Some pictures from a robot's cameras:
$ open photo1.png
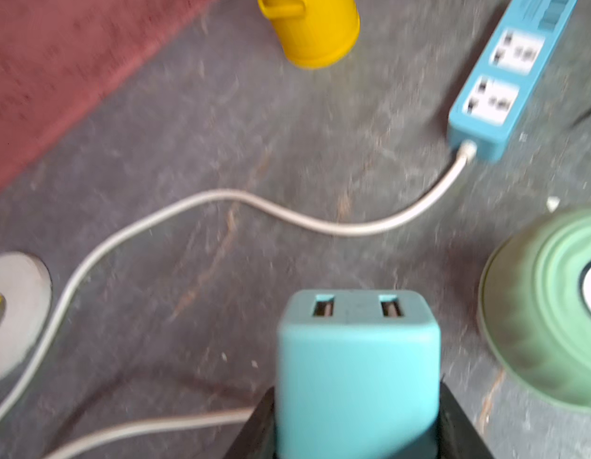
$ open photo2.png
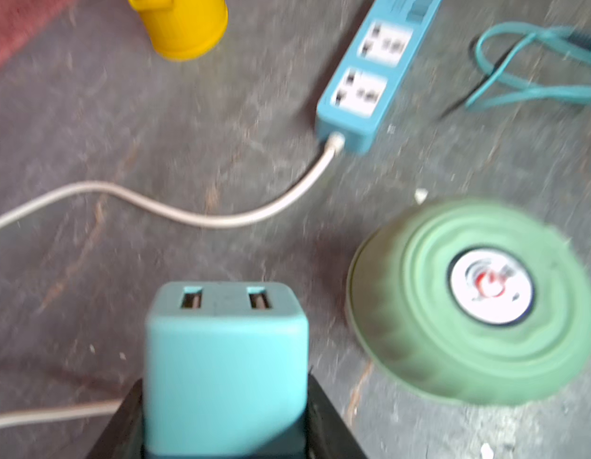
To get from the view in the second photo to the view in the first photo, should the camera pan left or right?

Left

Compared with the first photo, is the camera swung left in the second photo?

No

